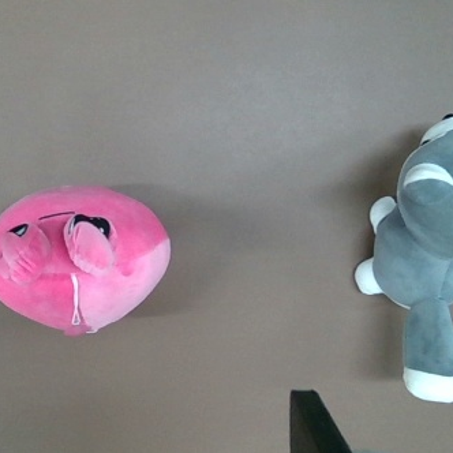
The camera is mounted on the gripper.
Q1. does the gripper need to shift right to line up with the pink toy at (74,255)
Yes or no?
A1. No.

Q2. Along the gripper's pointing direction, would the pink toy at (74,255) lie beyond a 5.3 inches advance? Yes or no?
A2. Yes.

